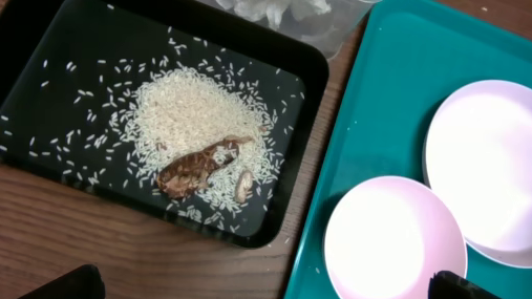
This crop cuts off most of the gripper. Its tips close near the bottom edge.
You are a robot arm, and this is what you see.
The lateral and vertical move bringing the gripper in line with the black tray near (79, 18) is 7 in to the left and 2 in up.
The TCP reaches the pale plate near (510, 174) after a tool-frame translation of 10 in to the right, 4 in down and 9 in forward.
